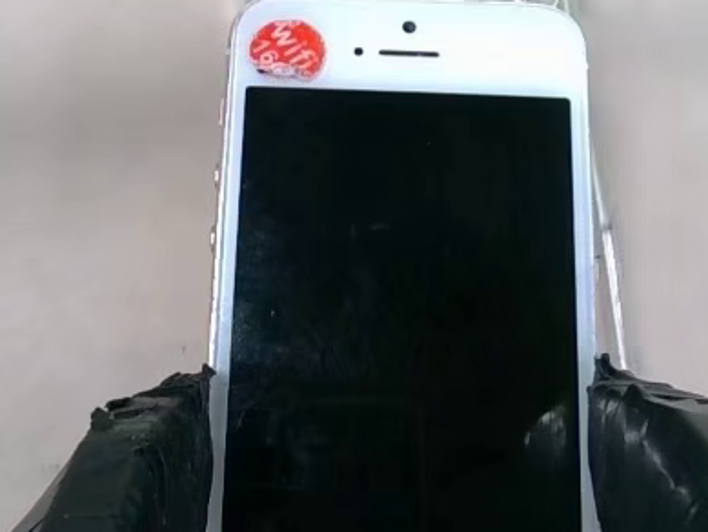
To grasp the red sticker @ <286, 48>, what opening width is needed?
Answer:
Close to 1.2 cm.
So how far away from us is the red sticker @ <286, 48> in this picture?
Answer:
Somewhere near 11.1 cm.
